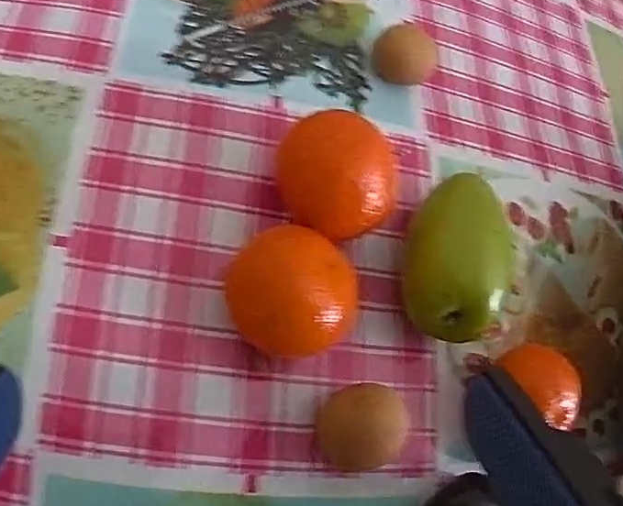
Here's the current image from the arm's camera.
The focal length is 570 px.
**Question:** When you look at this picture and think about how far things are from the camera, which would you say is nearer, the orange at column 547, row 382 or point column 12, row 423? Answer in a sentence.
**Answer:** Point column 12, row 423 is the nearer one.

**Question:** When you look at this picture and think about how far things are from the camera, which would you say is nearer, point column 372, row 130 or point column 311, row 40? Answer in a sentence.
**Answer:** Point column 372, row 130 is the nearer one.

**Question:** When you look at this picture and think about how far things are from the camera, which would you say is nearer, point column 562, row 296 or the small brown fruit at column 361, row 425? Answer in a sentence.
**Answer:** The small brown fruit at column 361, row 425 is the nearer one.

**Question:** When you look at this picture and think about how far things are from the camera, which would you say is nearer, point column 595, row 302 or point column 314, row 168? Answer in a sentence.
**Answer:** Point column 314, row 168 is the nearer one.

**Question:** Could you estimate how far point column 336, row 225 is from the camera? No need to be exact. Tell me briefly.
**Answer:** Estimated at 0.16 m.

**Question:** Could you work out the distance between the small brown fruit at column 361, row 425 and the orange at column 547, row 382? No need to be exact. Tell me briefly.
**Answer:** 0.06 m or so.

